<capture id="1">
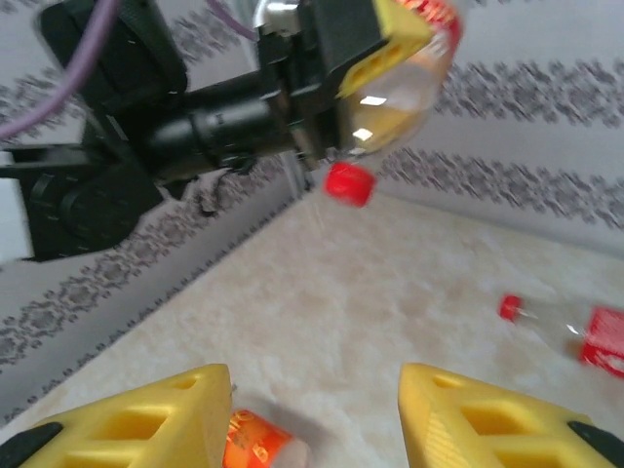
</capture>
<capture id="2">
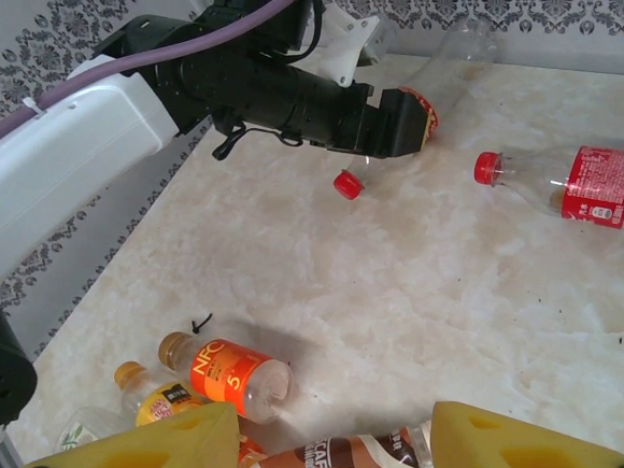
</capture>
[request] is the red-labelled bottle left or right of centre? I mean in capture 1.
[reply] right
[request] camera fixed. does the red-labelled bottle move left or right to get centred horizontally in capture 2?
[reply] left
